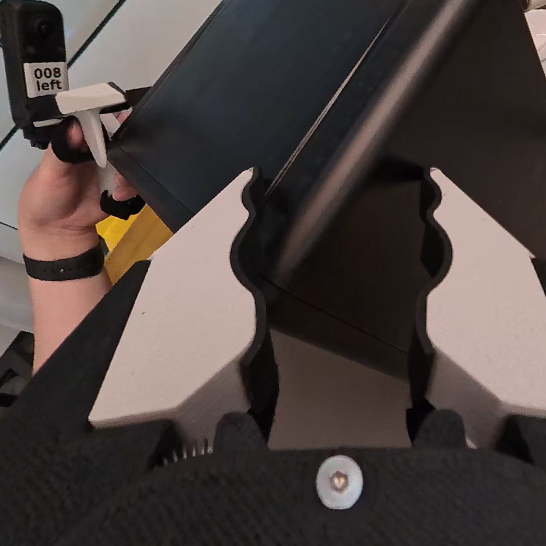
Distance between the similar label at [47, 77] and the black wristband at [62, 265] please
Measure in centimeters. 17.6 centimetres
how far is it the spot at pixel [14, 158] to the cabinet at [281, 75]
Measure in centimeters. 292.0 centimetres
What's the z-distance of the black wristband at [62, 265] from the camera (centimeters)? 44.0 centimetres
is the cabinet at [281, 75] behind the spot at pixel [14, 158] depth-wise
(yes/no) No
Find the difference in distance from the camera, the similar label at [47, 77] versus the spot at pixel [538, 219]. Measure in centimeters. 17.6 centimetres
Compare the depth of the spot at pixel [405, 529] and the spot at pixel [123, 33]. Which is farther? The spot at pixel [123, 33]
